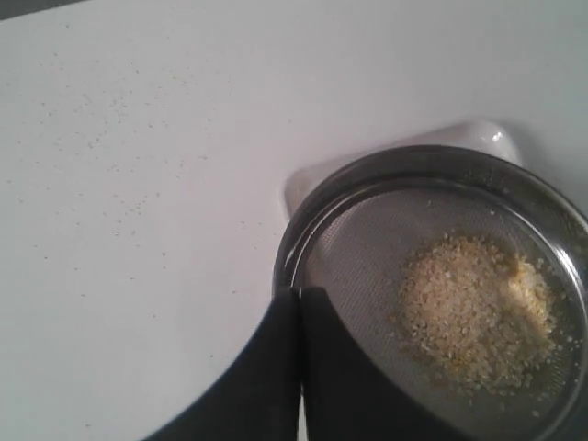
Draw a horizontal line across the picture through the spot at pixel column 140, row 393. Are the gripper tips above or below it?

The gripper tips appear above the spot at pixel column 140, row 393 in the picture.

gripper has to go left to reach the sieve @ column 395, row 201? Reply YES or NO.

NO.

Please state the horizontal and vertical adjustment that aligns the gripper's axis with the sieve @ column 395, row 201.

Shift 7.8 centimetres right and 5.3 centimetres down.

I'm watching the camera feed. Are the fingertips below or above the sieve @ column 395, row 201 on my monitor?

The fingertips appear below the sieve @ column 395, row 201 in the image.

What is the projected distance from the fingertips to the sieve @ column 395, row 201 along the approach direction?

22.9 centimetres or so.

